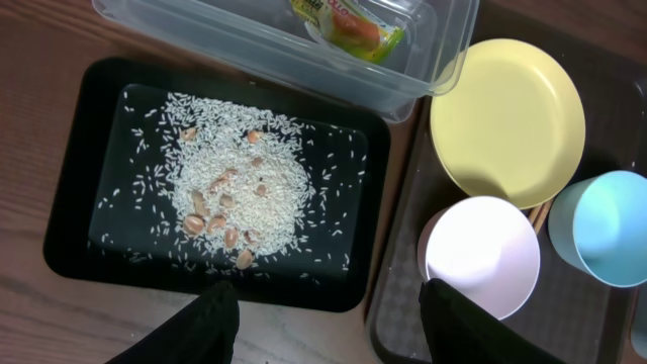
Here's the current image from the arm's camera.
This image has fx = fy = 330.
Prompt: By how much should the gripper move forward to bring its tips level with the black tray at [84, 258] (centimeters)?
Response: Around 16.1 centimeters.

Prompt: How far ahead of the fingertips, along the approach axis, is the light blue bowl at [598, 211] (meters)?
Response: Around 0.256 meters.

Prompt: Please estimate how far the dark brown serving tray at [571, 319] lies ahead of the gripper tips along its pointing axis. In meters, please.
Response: Around 0.196 meters.

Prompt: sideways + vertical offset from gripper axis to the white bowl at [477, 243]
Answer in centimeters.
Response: Right 16.6 centimeters, down 14.4 centimeters.

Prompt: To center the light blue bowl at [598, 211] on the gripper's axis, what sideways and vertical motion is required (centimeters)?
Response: Right 31.9 centimeters, down 12.5 centimeters.

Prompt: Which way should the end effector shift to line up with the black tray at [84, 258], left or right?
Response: Left.

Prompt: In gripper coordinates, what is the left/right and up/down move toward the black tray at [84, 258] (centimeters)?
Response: Left 21.7 centimeters, down 11.8 centimeters.

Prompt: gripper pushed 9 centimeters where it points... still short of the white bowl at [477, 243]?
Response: Yep.

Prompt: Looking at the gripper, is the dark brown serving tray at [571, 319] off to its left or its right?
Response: Right.

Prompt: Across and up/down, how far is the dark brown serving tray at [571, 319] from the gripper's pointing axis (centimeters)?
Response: Right 28.2 centimeters, down 23.3 centimeters.

